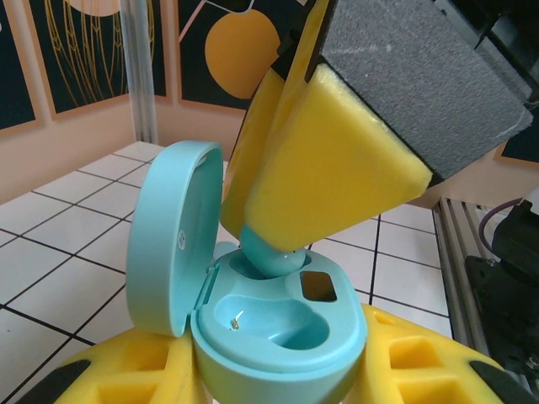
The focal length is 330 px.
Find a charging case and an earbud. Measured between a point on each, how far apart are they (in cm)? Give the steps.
Charging case: pixel (229, 305), depth ≈ 7.4 cm
Earbud: pixel (274, 263), depth ≈ 8.5 cm
Difference across the image ≈ 1.3 cm
Depth difference = 8.5 - 7.4 = 1.1 cm
Distance = √(difference across the image² + depth difference²) = √(1.3² + 1.1²) = 1.7 cm
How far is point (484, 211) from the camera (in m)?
0.674
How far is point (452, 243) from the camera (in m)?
0.565
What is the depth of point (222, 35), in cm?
71.0
